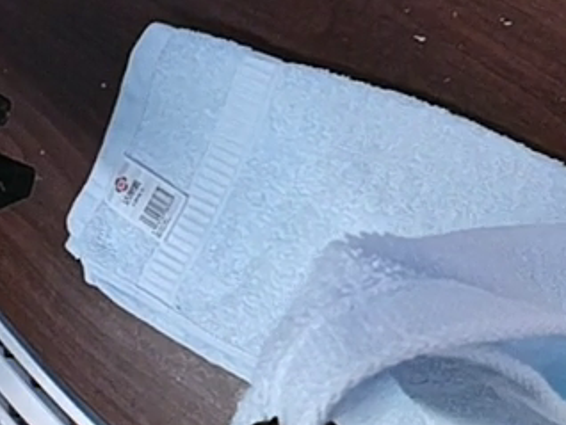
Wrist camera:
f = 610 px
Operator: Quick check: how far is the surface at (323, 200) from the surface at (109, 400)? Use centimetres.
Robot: 17.6 centimetres.
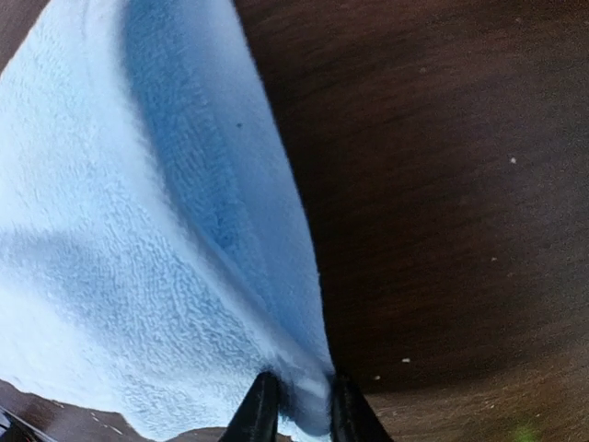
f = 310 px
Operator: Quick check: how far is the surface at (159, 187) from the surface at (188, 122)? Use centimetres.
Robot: 1.8 centimetres.
